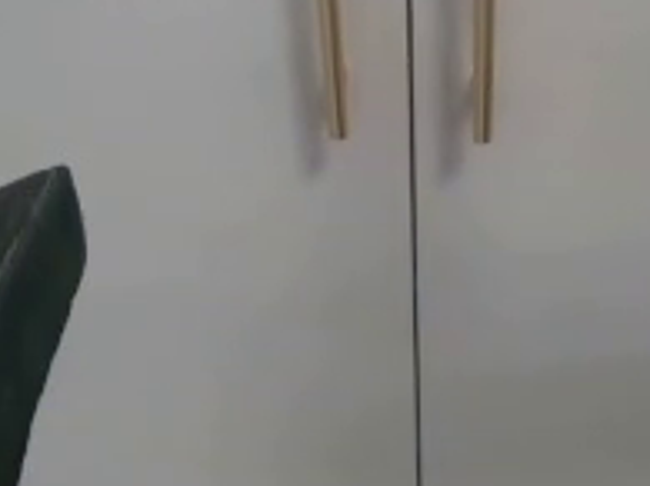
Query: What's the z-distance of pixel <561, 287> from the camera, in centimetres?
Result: 71.2 centimetres
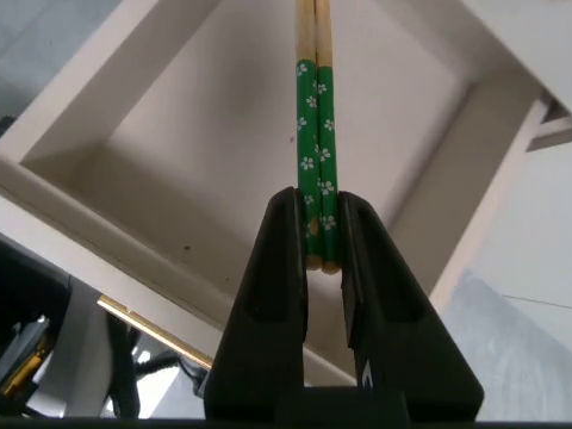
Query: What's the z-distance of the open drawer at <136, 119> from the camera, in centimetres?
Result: 42.0 centimetres
